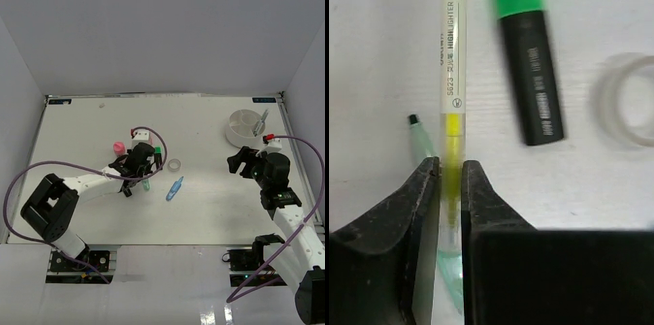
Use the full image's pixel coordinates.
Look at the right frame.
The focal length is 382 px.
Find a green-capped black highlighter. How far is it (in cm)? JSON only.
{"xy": [529, 46], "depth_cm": 20.8}
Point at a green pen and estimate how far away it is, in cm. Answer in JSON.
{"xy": [420, 138], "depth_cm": 21.0}
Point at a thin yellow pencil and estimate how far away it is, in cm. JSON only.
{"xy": [451, 17], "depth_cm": 13.4}
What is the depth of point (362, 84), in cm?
21.7
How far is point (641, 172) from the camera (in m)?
0.22
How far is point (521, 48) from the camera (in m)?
0.21
